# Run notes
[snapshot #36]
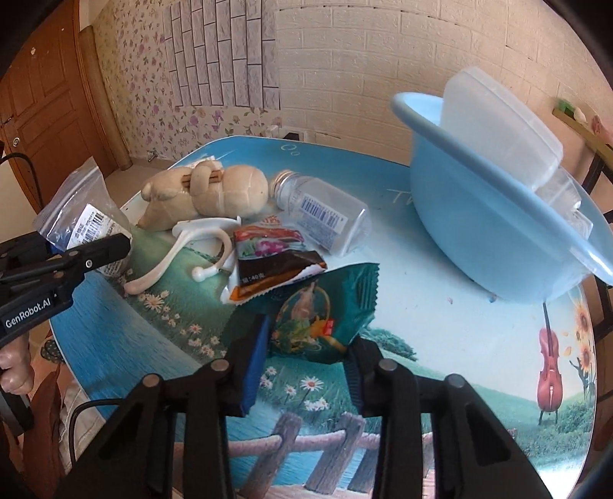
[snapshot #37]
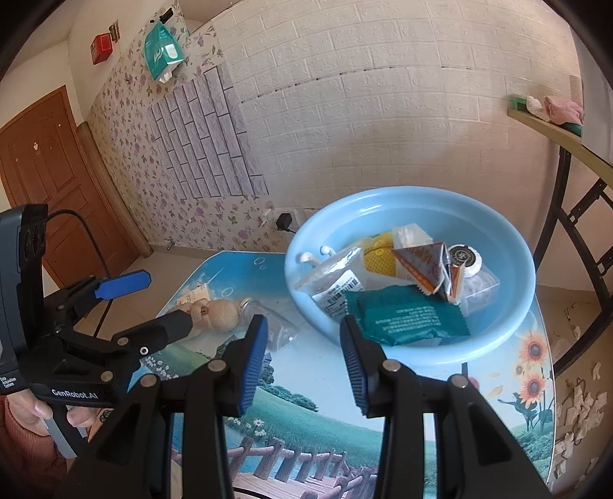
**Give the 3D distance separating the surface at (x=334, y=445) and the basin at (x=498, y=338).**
~15.9 cm

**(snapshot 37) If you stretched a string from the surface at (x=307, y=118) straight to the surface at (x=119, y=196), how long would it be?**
~188.3 cm

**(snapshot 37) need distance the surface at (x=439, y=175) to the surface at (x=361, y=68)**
~39.3 cm

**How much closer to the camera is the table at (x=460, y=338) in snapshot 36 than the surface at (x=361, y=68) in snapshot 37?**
36.9 cm

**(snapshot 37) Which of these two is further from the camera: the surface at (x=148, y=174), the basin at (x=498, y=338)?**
the surface at (x=148, y=174)

